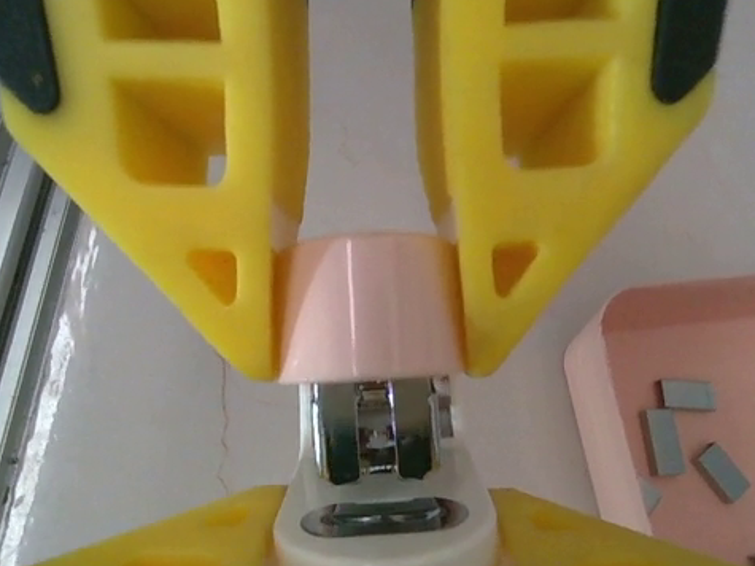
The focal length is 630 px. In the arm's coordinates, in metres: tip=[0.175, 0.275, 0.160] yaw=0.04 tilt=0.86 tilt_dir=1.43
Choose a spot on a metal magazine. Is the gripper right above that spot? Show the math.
Metal magazine: pixel (375, 430)
Where the gripper would land: (388, 517)
Error right in the picture ≈ -0.007 m
Error up in the picture ≈ 0.009 m
Picture right, in the arm's axes = (cos(yaw), sin(yaw)) = (cos(0.04), sin(0.04)) = (0.999, 0.040)
Picture up, in the arm's axes = (-sin(yaw), cos(yaw)) = (-0.040, 0.999)
Move = error right × picture right + error up × picture up = -0.007 × (0.999, 0.040) + 0.009 × (-0.040, 0.999) = (-0.007, 0.009) m
Target = tip + move = (0.175, 0.275) + (-0.007, 0.009) = (0.168, 0.284) m
Distance to move = √((-0.007)² + 0.009²) = 0.011 m
Lined up (within 0.02 m)? 0.011 < 0.02, so yes
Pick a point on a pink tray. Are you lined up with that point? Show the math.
Pink tray: pixel (590, 390)
Where the gripper would land: (388, 517)
Error right in the picture ≈ 0.106 m
Error up in the picture ≈ 0.051 m
Picture right, in the arm's axes = (cos(yaw), sin(yaw)) = (cos(0.04), sin(0.04)) = (0.999, 0.040)
Picture up, in the arm's axes = (-sin(yaw), cos(yaw)) = (-0.040, 0.999)
Move = error right × picture right + error up × picture up = 0.106 × (0.999, 0.040) + 0.051 × (-0.040, 0.999) = (0.104, 0.055) m
Target = tip + move = (0.175, 0.275) + (0.104, 0.055) = (0.279, 0.330) m
Distance to move = √(0.104² + 0.055²) = 0.118 m
Lined up (within 0.02 m)? 0.118 ≥ 0.02, so no
